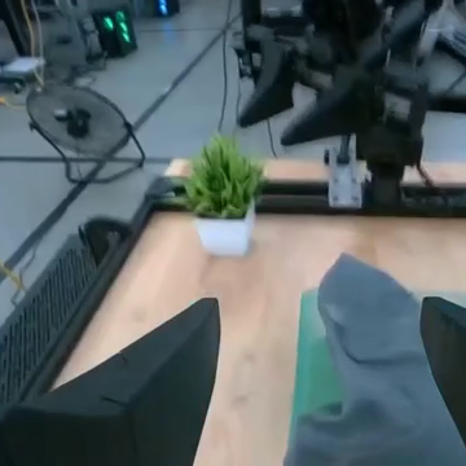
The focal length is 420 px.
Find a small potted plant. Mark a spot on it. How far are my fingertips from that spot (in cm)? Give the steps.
Where the fingertips would meet: at (315, 310), depth: about 11.0 cm
Small potted plant: at (223, 185), depth: about 50.9 cm
Forward = object depth - fingertip depth = 50.9 - 11.0 = 39.9 cm
Right of the fingertips: about -7.5 cm
Down from the fingertips: about -8.2 cm
Total distance = sqrt(forward^2 + right^2 + down^2) = sqrt(39.9^2 + (-7.5)^2 + (-8.2)^2) = 41.4 cm
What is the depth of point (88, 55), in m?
4.645
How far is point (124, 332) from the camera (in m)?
0.484
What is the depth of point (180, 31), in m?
5.429
